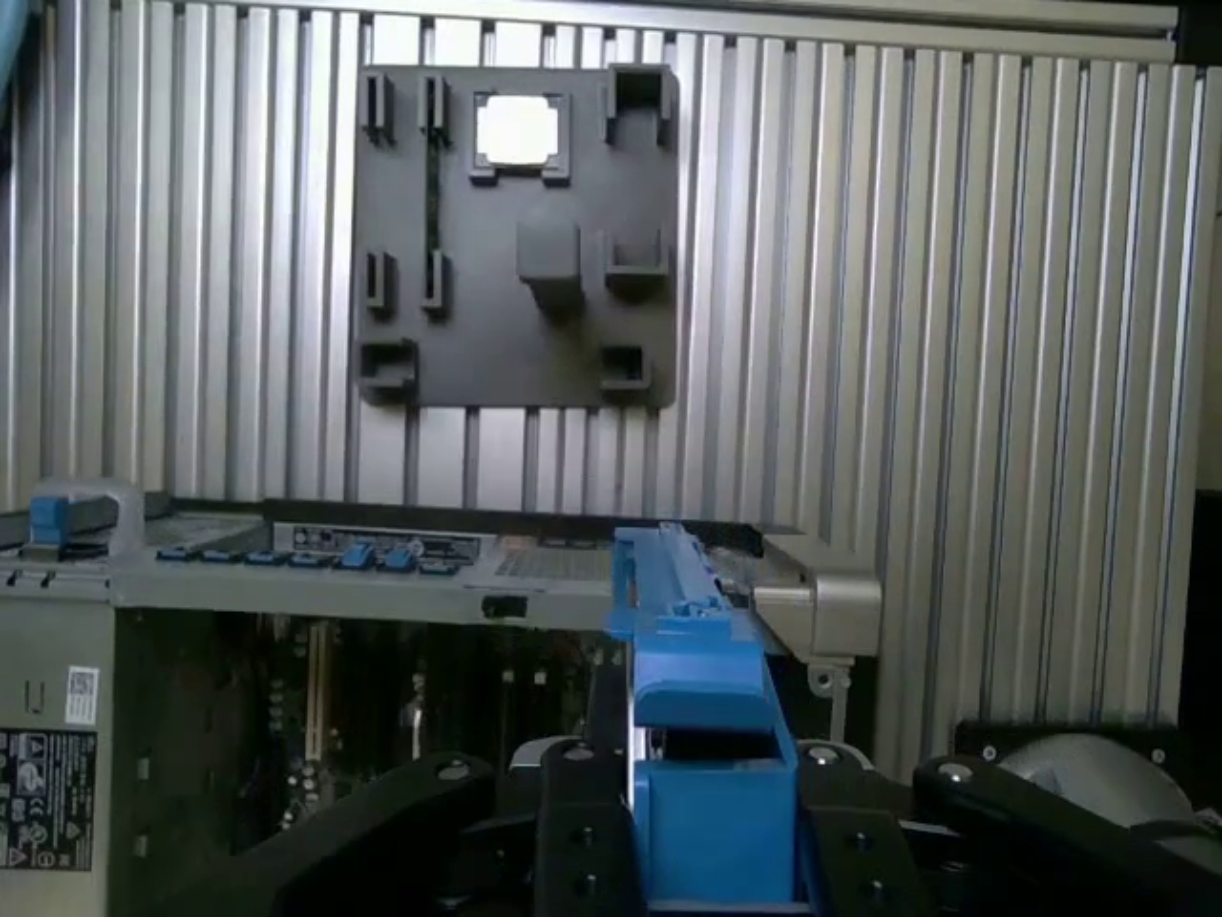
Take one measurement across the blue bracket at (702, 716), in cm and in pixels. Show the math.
Actual size ~ 2.2 cm
Endpoints: (634, 725), (780, 706)
Size in pixels = sqrt((780 - 634)**2 + (725 - 706)**2) = 147 px
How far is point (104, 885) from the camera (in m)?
0.34
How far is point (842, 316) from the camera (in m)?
0.51
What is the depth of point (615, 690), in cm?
14.1
